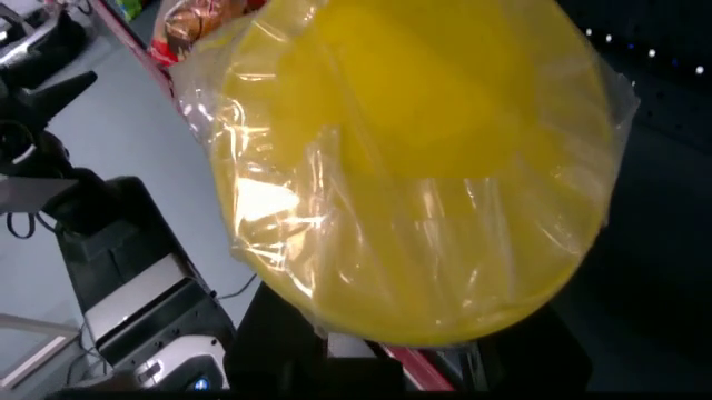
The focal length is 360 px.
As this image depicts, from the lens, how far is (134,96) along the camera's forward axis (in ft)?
6.672

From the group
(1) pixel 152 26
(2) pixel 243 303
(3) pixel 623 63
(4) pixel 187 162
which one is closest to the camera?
(3) pixel 623 63

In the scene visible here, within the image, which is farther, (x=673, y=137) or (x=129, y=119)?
(x=129, y=119)

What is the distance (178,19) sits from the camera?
0.530 meters

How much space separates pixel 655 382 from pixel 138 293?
22.18 inches

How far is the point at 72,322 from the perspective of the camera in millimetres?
1435

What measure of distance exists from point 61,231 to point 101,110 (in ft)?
6.166

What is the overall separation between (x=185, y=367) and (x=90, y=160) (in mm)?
1911

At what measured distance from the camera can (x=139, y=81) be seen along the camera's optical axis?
6.831 feet

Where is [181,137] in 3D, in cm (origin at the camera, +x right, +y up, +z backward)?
(-85.1, 30.4, -179.9)

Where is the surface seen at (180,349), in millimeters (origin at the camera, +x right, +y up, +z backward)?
(-219, -193, -459)

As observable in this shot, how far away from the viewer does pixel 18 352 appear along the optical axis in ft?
4.778

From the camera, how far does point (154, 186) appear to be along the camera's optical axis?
1707 millimetres

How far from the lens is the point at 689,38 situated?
293 mm

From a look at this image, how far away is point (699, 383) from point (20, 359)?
6.666 ft

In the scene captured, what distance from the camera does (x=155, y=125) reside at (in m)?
1.883

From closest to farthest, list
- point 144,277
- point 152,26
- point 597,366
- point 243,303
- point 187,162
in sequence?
point 597,366
point 144,277
point 152,26
point 243,303
point 187,162

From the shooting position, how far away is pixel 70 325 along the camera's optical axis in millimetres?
1432

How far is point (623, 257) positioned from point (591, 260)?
25mm

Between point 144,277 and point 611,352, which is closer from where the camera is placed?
point 611,352

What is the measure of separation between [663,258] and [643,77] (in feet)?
0.547

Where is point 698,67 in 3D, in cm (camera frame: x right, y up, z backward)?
(28.9, 11.0, -30.0)

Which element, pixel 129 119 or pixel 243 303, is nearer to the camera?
pixel 243 303
